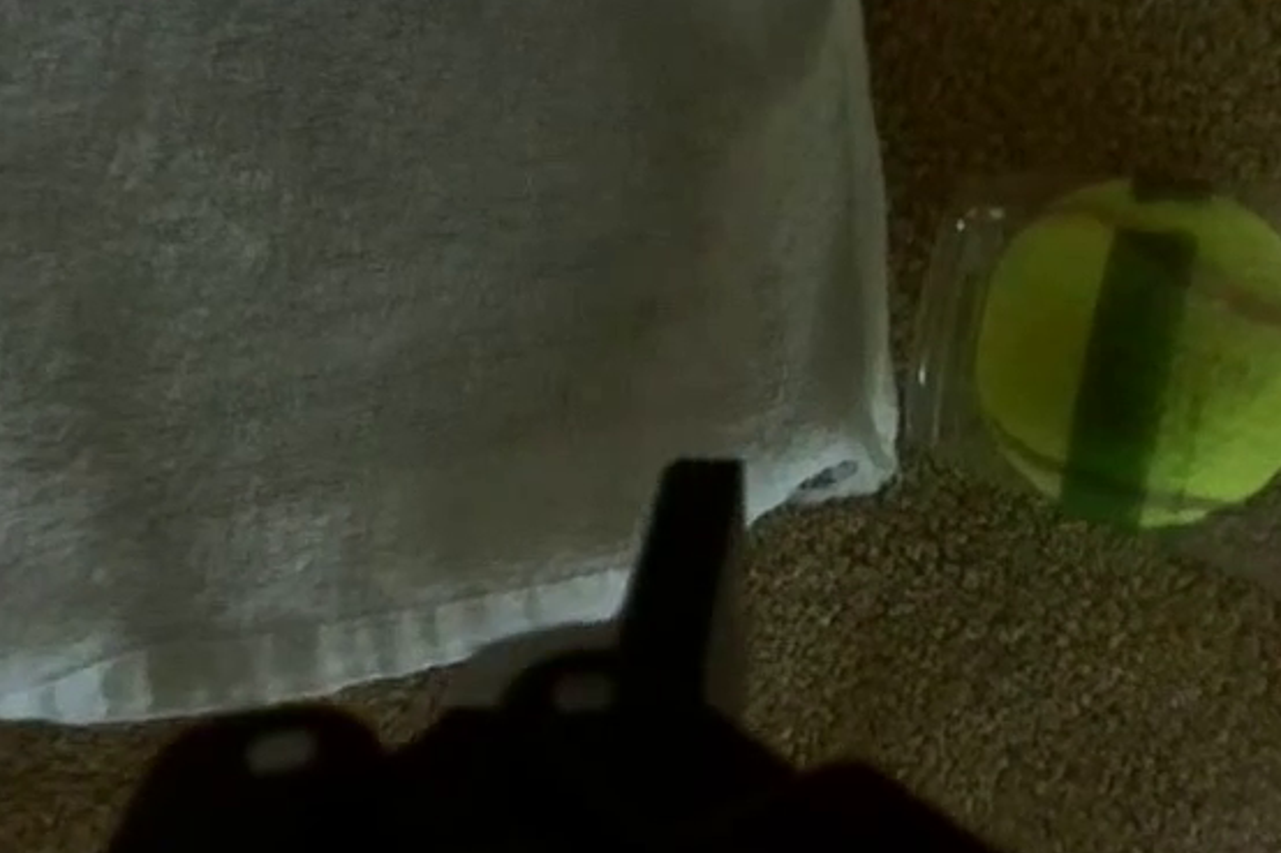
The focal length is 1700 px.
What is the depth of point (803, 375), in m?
0.328
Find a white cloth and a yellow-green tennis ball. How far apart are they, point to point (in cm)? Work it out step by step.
White cloth: at (144, 144), depth ≈ 33.3 cm
Yellow-green tennis ball: at (1150, 334), depth ≈ 28.7 cm
Difference in the image plane ≈ 19.4 cm
Depth difference = 33.3 - 28.7 = 4.6 cm
Straight-line distance = √(difference in the image plane² + depth difference²) = √(19.4² + 4.6²) = 19.9 cm
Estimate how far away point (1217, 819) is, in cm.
37.1
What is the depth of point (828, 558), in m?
0.360
